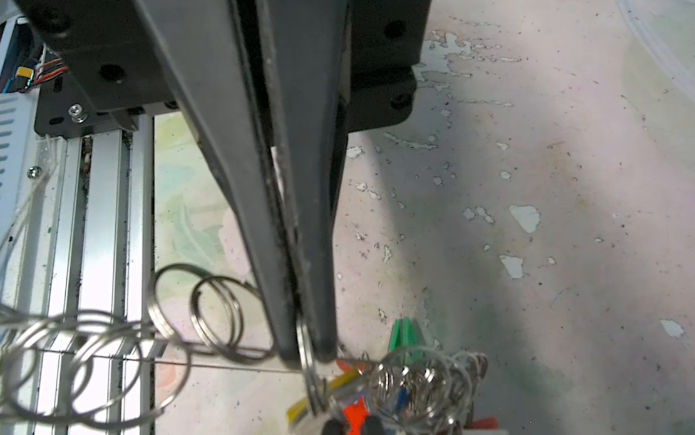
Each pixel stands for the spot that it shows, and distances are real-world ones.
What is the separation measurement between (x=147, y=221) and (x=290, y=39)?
24.6 centimetres

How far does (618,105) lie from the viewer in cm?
32.1

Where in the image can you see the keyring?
(8, 363)

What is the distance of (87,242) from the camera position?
0.286m

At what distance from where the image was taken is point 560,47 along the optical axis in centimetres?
34.6

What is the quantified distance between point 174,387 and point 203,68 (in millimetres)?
214

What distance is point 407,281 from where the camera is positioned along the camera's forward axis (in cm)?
26.9

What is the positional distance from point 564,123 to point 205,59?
0.303m

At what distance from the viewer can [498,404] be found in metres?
0.240

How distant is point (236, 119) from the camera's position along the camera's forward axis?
83 millimetres

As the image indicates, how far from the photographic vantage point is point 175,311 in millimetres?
266

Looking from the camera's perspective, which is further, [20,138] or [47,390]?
[20,138]

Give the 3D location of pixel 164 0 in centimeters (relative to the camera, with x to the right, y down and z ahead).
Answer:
(-3.8, -4.2, 8.5)

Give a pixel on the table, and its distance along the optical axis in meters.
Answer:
(647, 259), 0.272 meters

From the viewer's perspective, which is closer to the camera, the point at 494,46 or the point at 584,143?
the point at 584,143

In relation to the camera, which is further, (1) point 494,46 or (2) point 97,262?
(1) point 494,46

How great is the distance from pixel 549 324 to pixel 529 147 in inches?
4.68

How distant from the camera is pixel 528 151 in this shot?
12.03 inches

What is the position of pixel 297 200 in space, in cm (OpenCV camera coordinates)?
(-1.0, -0.3, 8.5)

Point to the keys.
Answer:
[343,382]
